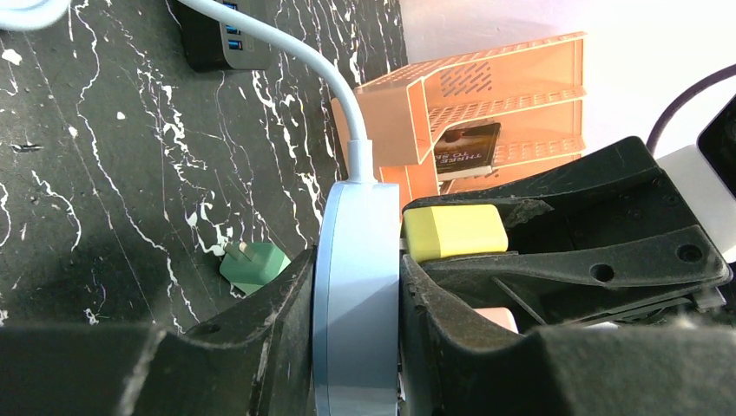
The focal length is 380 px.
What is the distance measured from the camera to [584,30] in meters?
0.604

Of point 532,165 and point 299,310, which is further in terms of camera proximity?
point 532,165

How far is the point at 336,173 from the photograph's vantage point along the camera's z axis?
422 millimetres

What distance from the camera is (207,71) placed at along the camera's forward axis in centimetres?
25.0

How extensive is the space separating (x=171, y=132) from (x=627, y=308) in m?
0.266

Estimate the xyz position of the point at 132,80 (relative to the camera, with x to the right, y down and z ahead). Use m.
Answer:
(-0.129, -0.074, 0.210)

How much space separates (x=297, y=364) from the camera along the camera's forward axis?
0.320ft

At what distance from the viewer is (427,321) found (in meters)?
0.080

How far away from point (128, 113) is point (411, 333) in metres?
0.200

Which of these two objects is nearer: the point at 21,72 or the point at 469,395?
the point at 469,395

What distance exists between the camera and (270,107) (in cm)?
31.9

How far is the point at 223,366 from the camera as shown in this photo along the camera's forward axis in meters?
0.049

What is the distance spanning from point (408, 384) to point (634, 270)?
11.8cm

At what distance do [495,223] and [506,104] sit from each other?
0.482 m

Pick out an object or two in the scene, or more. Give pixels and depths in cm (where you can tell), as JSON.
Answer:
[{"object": "socket", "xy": [356, 295], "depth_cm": 11.8}, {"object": "white cord", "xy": [359, 160]}]

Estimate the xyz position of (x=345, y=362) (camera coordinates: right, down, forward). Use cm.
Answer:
(-0.5, 4.6, 11.4)

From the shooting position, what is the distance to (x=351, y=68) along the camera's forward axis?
46.7 centimetres

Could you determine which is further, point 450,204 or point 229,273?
point 229,273
